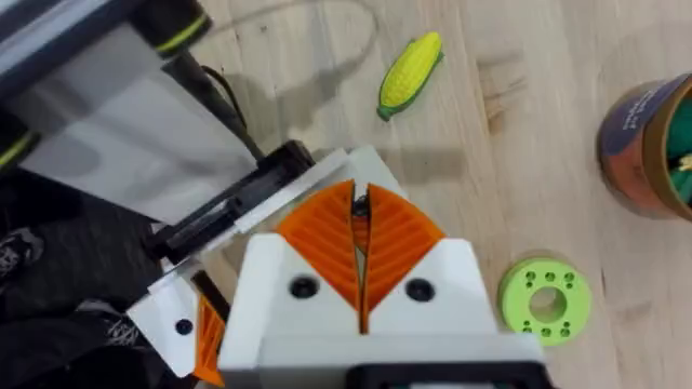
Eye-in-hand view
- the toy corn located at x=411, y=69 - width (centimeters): 3.6
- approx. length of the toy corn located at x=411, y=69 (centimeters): 9.3
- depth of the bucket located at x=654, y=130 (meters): 0.314
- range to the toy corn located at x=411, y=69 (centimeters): 36.2
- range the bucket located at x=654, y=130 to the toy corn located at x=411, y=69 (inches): 8.0
